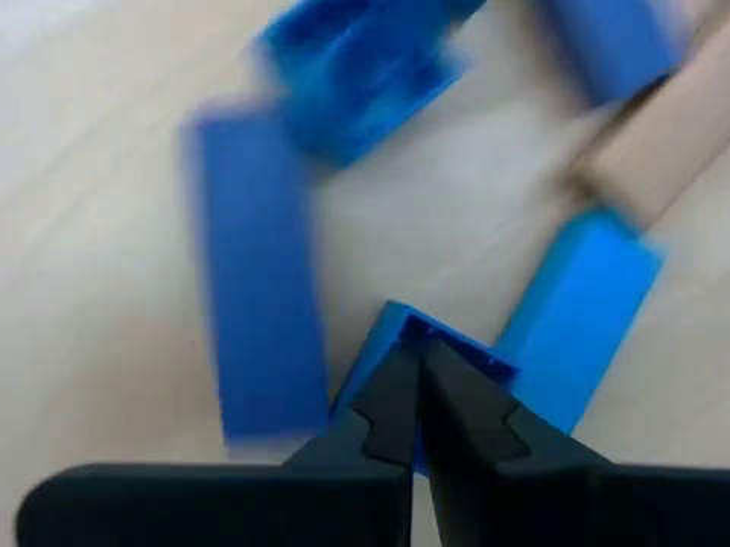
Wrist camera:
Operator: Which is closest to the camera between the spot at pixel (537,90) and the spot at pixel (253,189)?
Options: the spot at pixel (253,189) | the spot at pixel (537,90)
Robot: the spot at pixel (253,189)
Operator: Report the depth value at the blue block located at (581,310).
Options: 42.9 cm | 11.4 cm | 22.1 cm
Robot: 11.4 cm
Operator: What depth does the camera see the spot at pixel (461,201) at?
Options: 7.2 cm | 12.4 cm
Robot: 12.4 cm
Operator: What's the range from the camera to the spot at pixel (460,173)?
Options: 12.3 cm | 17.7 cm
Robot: 12.3 cm
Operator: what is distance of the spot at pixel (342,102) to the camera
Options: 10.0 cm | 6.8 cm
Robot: 10.0 cm
